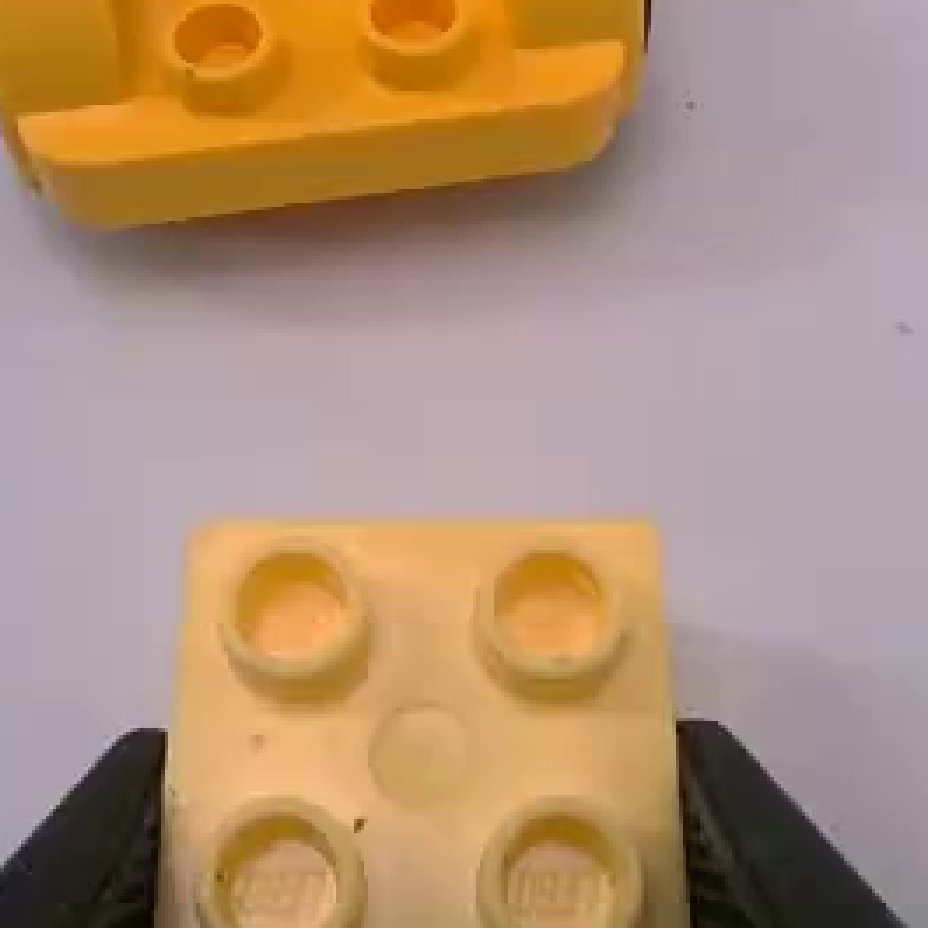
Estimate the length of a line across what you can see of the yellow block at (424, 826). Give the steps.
Actual size ≈ 3.1 cm
Edges: (166, 826), (677, 826)
Apparent size = 677 - 166 = 511 px
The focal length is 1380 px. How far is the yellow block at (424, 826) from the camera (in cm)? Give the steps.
Distance from the camera = focal length * actual size / apparent size = 1380 * 3.1 / 511 = 8.4 cm
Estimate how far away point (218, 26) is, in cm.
11.5
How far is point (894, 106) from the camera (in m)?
0.136
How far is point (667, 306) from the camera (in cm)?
12.5
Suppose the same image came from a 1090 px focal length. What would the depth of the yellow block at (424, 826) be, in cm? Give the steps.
Distance from the camera = focal length * actual size / apparent size = 1090 * 3.1 / 511 = 6.6 cm
